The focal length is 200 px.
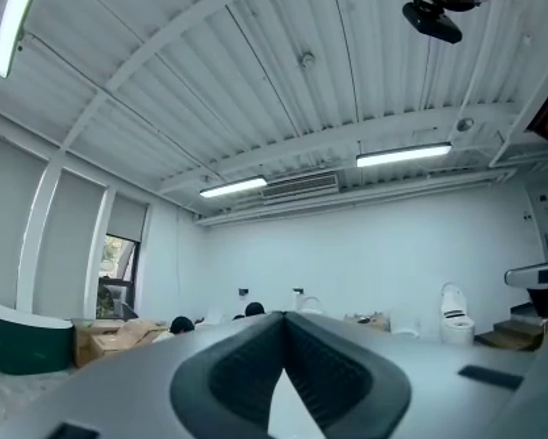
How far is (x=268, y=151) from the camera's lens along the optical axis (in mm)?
2483

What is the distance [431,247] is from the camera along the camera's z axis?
8.939 feet

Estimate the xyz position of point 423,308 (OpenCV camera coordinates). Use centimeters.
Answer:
(235.9, 143.3, 254.1)

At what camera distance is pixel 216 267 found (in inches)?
171.00

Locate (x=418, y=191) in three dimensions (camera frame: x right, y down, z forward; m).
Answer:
(2.448, -0.469, 2.881)

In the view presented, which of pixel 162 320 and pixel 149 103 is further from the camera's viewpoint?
pixel 162 320

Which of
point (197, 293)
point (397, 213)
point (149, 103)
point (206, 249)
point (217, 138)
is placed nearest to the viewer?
point (149, 103)

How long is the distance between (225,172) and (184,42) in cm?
174.0

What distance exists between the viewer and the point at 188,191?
12.091 ft

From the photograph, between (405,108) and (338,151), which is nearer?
(405,108)

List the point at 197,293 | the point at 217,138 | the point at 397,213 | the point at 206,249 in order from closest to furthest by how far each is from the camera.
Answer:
the point at 217,138 < the point at 397,213 < the point at 197,293 < the point at 206,249

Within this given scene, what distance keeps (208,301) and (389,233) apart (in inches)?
155.97

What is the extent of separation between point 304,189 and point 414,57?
2.309 m

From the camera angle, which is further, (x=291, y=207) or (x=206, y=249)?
(x=206, y=249)

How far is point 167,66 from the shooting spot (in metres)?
1.391

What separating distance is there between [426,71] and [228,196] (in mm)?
3617

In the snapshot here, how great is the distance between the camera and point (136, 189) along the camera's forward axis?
3.216m

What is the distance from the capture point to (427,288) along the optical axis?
2.598 m

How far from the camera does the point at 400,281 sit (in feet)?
9.241

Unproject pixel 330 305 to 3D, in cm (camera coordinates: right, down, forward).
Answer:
(96.2, 149.0, 319.1)

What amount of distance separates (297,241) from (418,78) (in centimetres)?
311.2

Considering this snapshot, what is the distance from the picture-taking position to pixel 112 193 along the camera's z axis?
2790 millimetres

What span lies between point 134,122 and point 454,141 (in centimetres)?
427.7
